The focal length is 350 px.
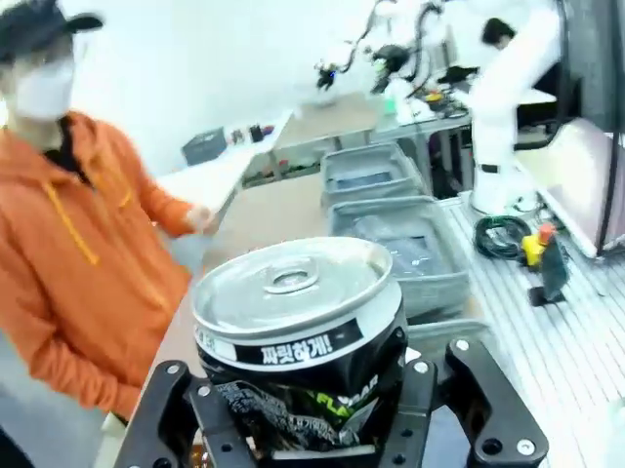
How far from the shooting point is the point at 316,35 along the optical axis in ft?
9.73

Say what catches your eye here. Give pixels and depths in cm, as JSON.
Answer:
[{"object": "black can", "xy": [298, 362], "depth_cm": 8.3}]

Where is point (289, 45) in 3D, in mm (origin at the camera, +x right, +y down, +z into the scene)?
(-217, -1863, 3033)

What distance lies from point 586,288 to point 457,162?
1.70m

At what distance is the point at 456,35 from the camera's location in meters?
2.74

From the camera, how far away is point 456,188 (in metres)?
2.23

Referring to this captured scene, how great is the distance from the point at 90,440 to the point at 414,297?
1.80 meters

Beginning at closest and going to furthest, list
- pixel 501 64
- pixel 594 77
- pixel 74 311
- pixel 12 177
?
1. pixel 12 177
2. pixel 74 311
3. pixel 501 64
4. pixel 594 77

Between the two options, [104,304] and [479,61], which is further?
[479,61]

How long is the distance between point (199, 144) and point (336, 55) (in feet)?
3.12

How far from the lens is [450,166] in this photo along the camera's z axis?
245.4 cm

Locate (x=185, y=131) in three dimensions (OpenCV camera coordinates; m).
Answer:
(-1.156, -0.990, 2.977)

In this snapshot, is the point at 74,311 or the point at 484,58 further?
the point at 484,58

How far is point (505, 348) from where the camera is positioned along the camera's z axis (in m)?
0.59

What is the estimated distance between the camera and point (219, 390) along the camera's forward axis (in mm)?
96

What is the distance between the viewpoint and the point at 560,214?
2.584 ft

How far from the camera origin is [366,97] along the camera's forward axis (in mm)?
2497

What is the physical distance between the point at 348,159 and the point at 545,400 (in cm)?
82.4
